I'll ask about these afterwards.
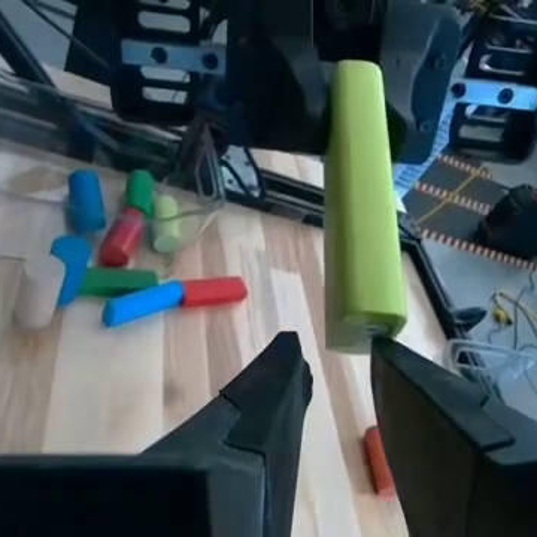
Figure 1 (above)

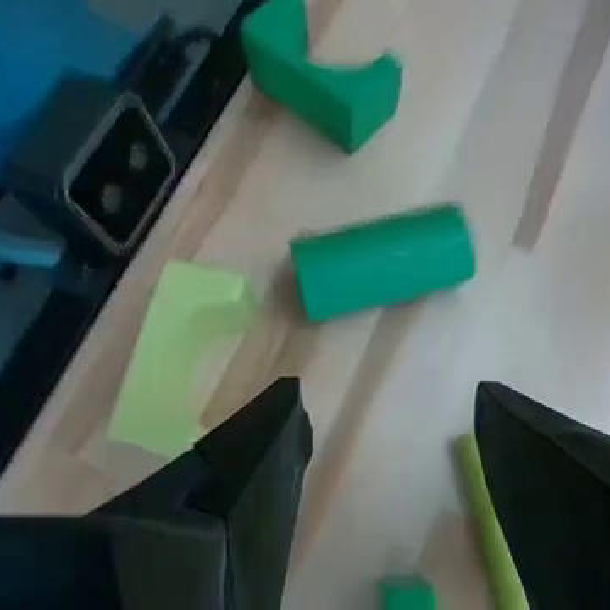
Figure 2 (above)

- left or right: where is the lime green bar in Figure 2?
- left
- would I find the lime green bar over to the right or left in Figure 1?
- right
